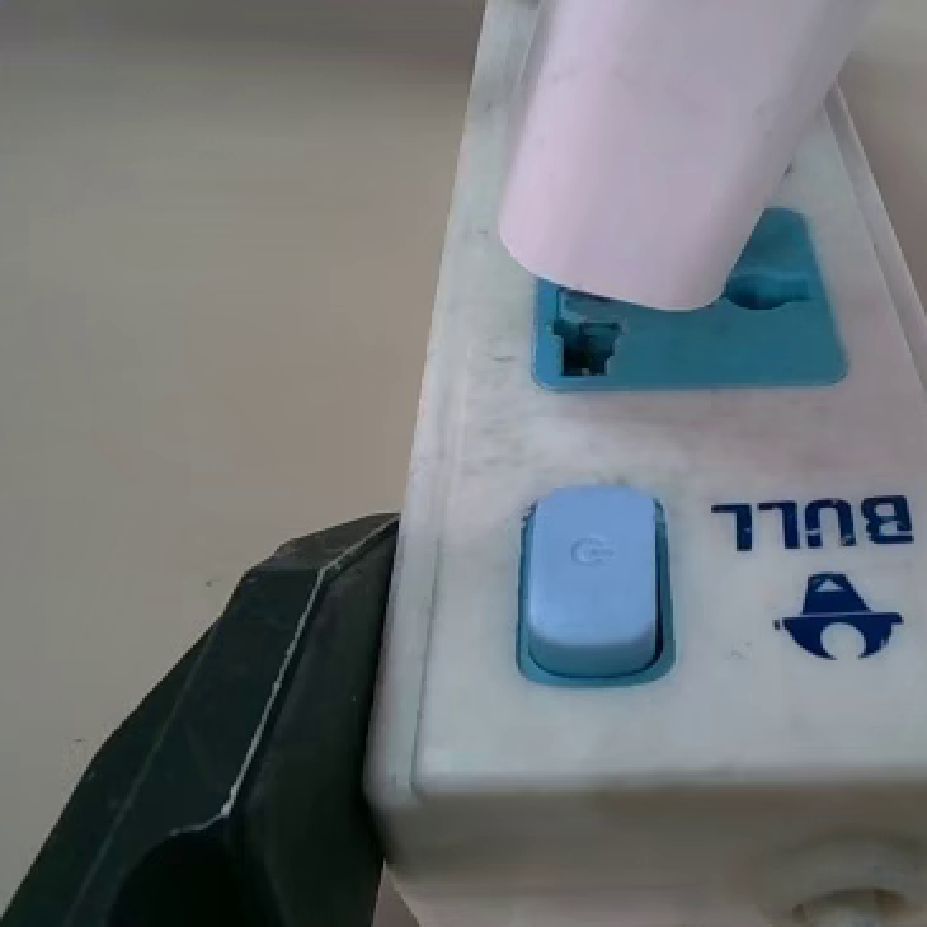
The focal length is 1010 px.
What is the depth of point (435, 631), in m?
0.08
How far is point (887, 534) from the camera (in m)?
0.09
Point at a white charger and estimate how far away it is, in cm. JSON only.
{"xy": [694, 62], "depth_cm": 7.9}
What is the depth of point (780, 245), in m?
0.12
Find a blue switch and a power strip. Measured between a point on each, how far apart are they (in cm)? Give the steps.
Blue switch: at (585, 585), depth ~ 8.0 cm
Power strip: at (707, 613), depth ~ 8.2 cm
Offset in the image plane ~ 1.0 cm
Depth offset = 8.2 - 8.0 = 0.2 cm
Total distance = sqrt(offset in the image plane**2 + depth offset**2) = sqrt(1.0**2 + 0.2**2) = 1.0 cm
